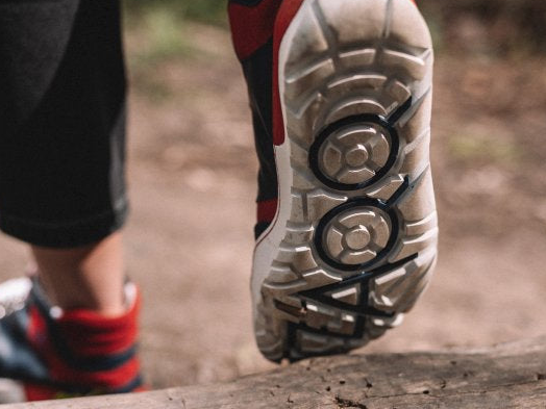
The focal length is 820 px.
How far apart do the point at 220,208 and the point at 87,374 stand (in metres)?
1.09

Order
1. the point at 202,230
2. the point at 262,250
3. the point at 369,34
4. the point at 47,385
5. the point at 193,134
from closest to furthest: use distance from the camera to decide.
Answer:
1. the point at 369,34
2. the point at 262,250
3. the point at 47,385
4. the point at 202,230
5. the point at 193,134

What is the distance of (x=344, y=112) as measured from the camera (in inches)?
36.1

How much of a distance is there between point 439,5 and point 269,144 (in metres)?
3.38

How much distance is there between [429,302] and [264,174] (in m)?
1.13

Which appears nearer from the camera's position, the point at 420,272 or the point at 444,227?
the point at 420,272

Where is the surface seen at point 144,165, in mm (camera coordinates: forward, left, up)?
(2645, 420, 126)

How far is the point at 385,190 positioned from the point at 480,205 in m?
1.74

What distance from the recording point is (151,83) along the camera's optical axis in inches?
129

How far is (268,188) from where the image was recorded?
3.43 feet

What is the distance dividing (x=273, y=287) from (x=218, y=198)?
150 cm

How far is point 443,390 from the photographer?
1.04 m

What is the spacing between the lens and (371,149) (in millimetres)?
950

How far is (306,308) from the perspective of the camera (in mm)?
1053

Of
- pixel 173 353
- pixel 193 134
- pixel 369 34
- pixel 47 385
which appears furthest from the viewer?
pixel 193 134

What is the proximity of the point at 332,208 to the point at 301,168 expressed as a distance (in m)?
0.06

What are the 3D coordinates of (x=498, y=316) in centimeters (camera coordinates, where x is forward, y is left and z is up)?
(205, -54, -27)

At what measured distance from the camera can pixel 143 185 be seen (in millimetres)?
2515

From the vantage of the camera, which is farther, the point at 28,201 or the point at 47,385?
the point at 47,385

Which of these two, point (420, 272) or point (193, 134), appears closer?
point (420, 272)

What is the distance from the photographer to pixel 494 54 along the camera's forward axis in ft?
12.5

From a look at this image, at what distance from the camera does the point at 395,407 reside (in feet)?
3.31

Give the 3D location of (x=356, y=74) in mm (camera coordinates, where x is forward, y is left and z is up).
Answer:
(897, -91, 142)
